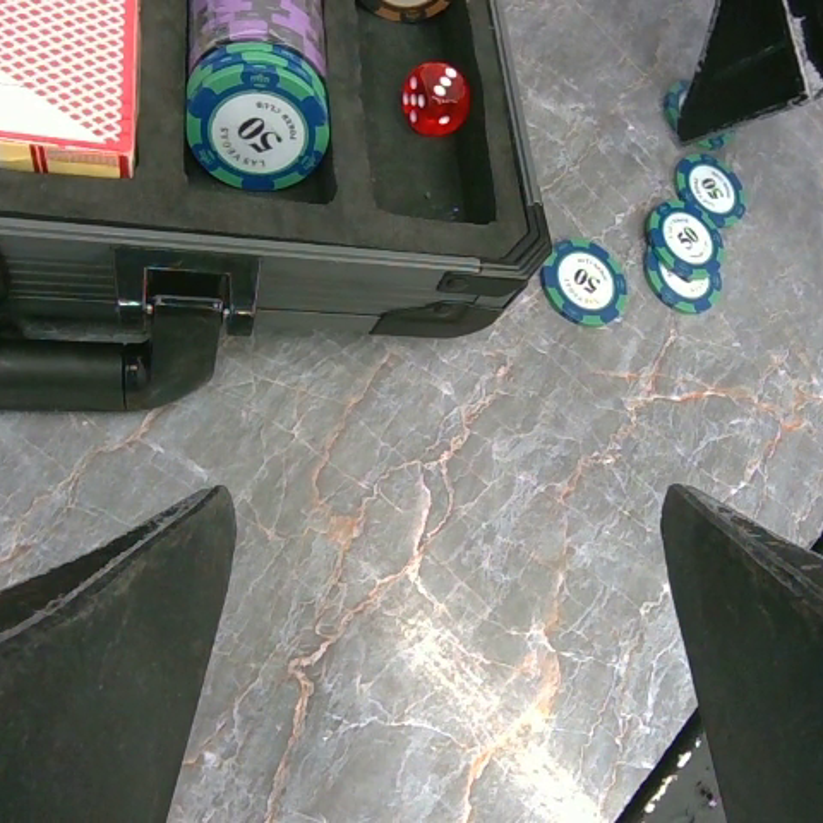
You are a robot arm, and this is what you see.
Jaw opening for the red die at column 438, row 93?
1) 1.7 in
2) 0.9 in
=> 2)
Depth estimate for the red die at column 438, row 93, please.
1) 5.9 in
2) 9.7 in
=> 2)
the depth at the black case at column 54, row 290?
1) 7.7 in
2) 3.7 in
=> 1)
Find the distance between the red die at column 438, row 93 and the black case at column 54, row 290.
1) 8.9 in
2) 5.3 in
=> 2)
